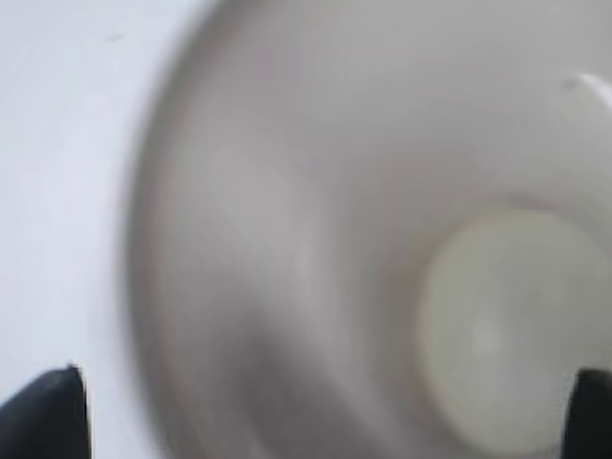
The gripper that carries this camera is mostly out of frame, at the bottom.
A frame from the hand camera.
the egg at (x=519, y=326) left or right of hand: right
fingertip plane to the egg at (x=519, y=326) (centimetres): 10
